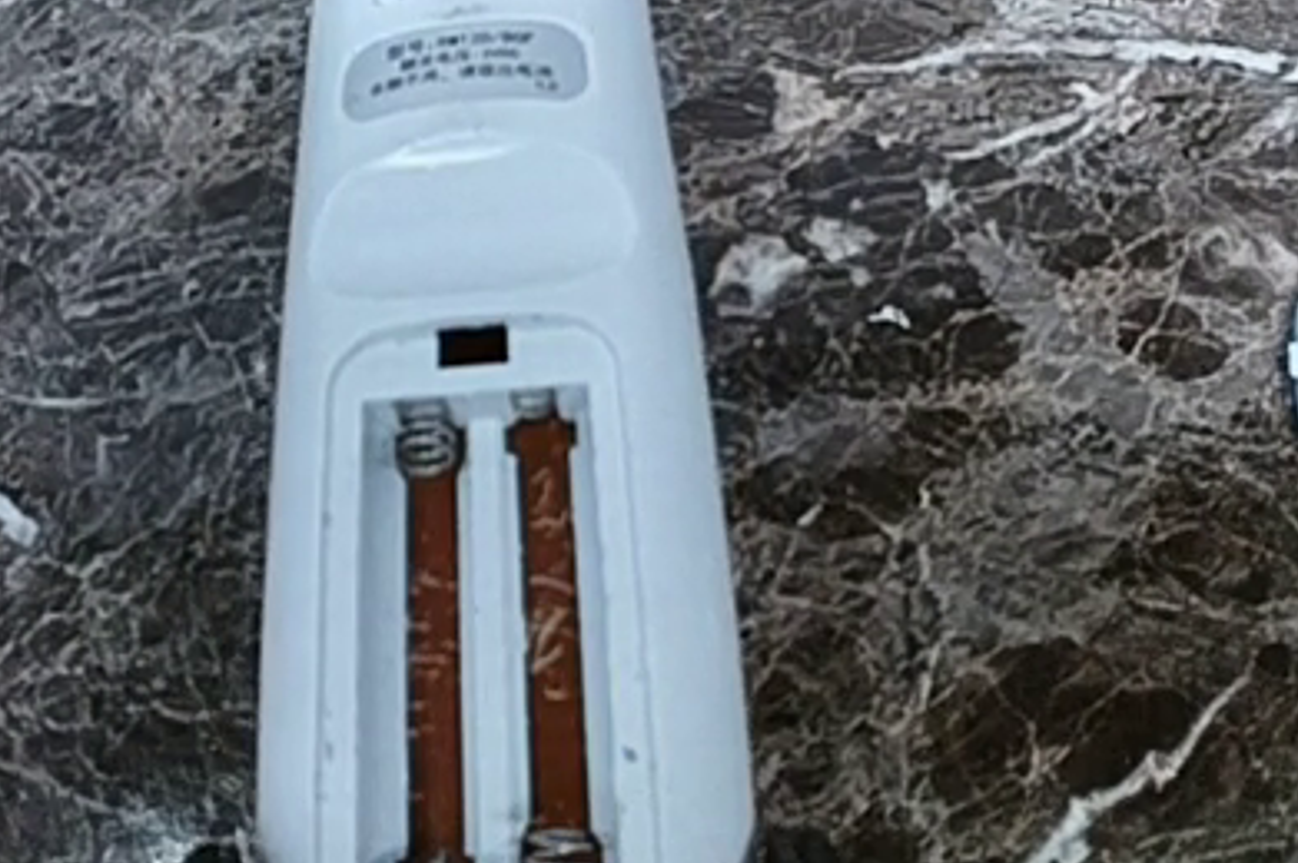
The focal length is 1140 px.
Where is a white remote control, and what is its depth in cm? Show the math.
Location: (492, 486)
Endpoints: (269, 510), (720, 494)
Size in pixels = sqrt((720 - 269)^2 + (510 - 494)^2) = 451 px
Actual size: about 4.1 cm
Depth = focal length * actual size / size in pixels = 1140 * 4.1 / 451 = 10.4 cm
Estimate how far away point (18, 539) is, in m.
0.172
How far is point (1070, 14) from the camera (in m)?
0.195
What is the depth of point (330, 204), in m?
0.117
